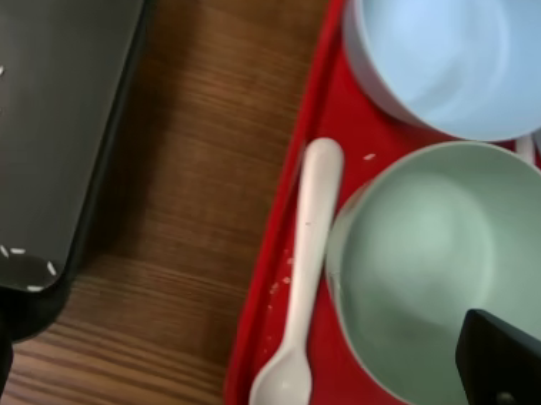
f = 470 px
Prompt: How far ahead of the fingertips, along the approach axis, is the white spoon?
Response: 8.9 cm or so.

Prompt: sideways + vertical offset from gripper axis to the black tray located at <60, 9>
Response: Just 8.4 cm left and 4.4 cm up.

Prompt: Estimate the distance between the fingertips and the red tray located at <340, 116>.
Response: Approximately 16.6 cm.

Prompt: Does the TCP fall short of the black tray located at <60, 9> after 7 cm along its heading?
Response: Yes.

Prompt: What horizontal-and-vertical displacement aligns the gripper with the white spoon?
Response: 2.3 cm right and 12.6 cm down, then it's aligned.

